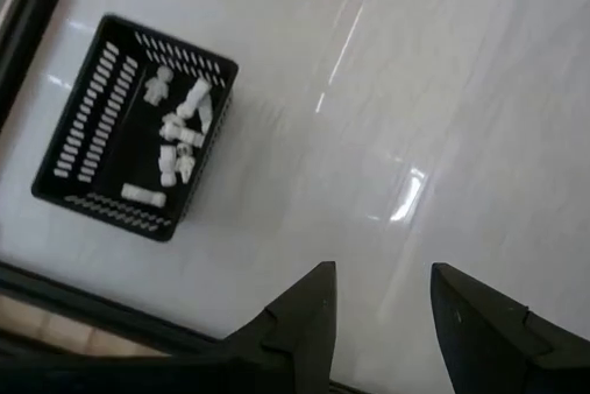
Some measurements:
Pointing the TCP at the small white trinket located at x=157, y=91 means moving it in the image up.
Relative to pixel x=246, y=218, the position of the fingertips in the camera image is lower.
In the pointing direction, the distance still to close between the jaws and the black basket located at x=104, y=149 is 0.235m.
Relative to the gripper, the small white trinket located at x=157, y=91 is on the left.
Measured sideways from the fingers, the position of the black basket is 0.231m left.
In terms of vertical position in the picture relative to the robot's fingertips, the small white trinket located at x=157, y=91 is further up.
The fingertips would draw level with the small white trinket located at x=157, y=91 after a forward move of 0.256m.
